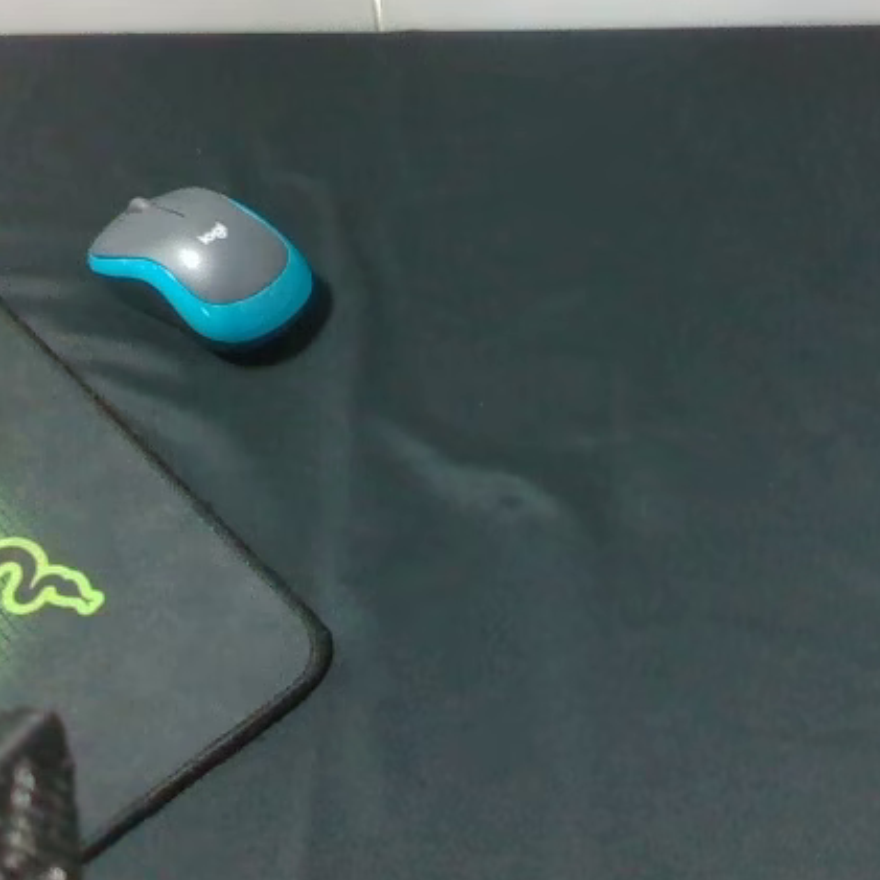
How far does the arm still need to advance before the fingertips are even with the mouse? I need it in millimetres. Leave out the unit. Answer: 359
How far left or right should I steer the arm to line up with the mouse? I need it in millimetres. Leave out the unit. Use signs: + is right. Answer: -108
